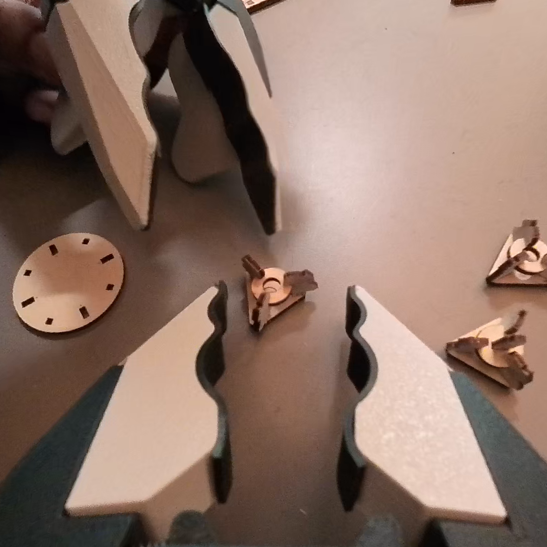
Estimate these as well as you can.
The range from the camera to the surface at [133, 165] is 12.2 centimeters.
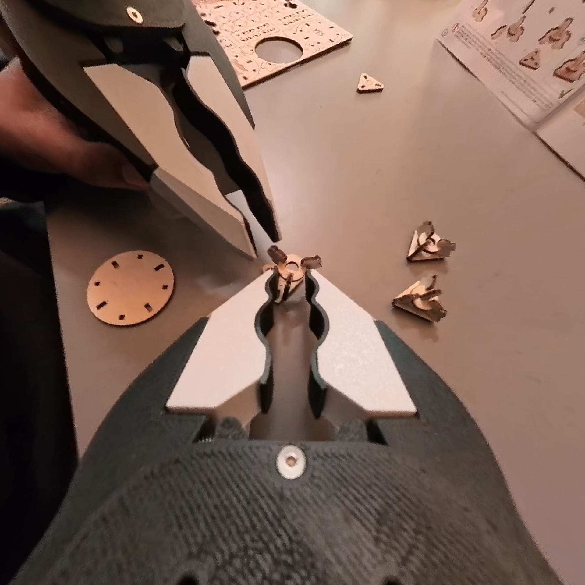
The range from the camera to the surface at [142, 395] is 6.6 centimeters.
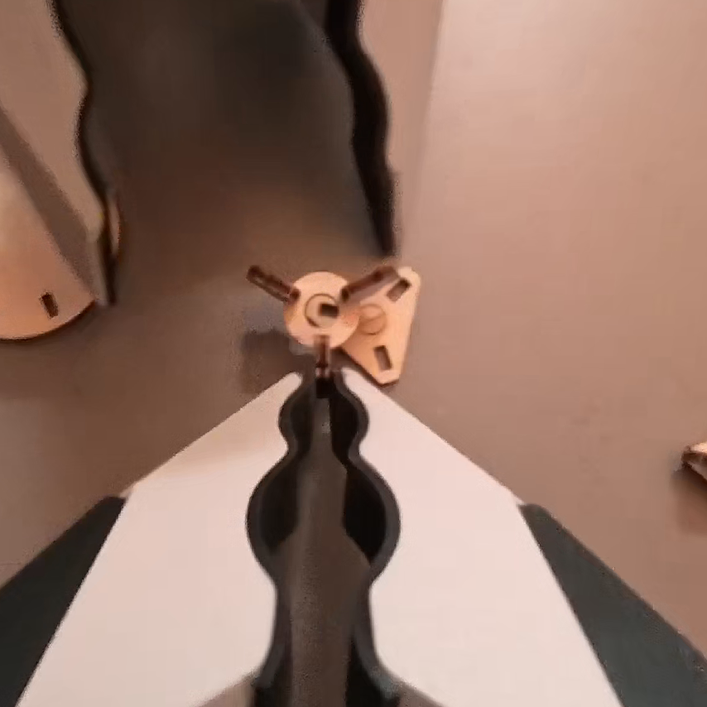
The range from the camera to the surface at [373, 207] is 16.7 centimeters.
